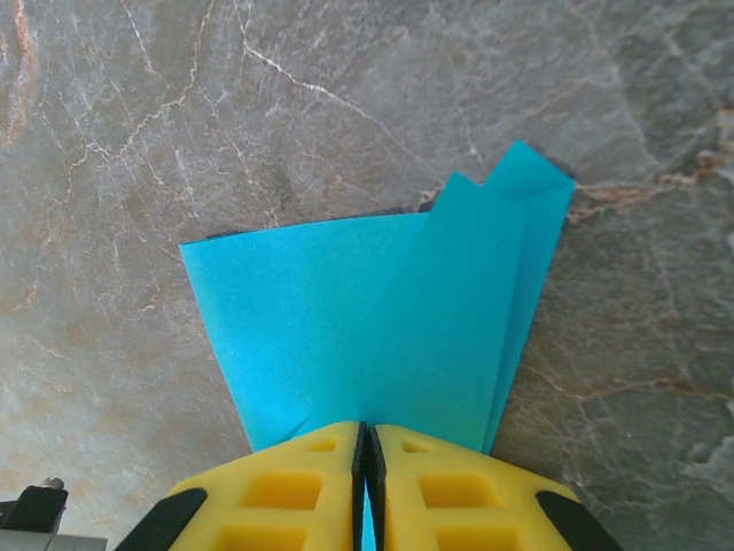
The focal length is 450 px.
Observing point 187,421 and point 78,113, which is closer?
point 78,113

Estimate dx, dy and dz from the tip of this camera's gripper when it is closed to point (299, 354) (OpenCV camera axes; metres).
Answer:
(-0.015, -0.018, 0.001)

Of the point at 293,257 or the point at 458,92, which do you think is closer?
the point at 458,92

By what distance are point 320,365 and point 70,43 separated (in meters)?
0.10

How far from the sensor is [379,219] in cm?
7.2

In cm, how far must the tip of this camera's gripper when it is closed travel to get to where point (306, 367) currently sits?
2.1

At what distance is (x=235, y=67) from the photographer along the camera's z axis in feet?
0.26

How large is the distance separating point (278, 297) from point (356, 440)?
0.106 feet

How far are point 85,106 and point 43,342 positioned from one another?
14.2 cm

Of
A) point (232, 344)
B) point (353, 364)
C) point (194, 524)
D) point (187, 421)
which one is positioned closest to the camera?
point (194, 524)

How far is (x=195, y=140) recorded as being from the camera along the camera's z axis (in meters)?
0.09

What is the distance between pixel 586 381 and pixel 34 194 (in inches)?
6.88

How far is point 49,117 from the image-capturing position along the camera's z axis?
12.6 cm

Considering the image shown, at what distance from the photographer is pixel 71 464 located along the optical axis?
25.4cm

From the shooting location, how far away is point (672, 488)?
0.06 metres

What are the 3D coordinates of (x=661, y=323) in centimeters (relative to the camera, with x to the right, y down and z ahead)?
(3.5, 0.6, 5.4)

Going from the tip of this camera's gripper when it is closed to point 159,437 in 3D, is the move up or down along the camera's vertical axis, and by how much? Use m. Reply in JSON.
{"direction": "down", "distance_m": 0.025}

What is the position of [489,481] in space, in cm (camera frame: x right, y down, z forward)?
(1.7, 3.1, 6.6)

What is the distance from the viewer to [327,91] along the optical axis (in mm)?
70

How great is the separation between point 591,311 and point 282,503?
0.06 meters

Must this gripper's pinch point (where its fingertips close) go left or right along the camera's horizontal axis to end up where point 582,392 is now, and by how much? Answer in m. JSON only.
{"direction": "right", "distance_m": 0.029}

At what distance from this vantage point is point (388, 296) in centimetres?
7.6

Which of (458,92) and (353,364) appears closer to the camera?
(458,92)

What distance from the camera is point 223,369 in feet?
0.38

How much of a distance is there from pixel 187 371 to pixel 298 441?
2.60 inches

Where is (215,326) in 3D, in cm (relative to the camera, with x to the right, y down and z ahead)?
(-3.9, 1.4, 11.1)

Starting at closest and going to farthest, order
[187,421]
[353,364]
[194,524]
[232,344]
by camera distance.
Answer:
[194,524] → [353,364] → [232,344] → [187,421]
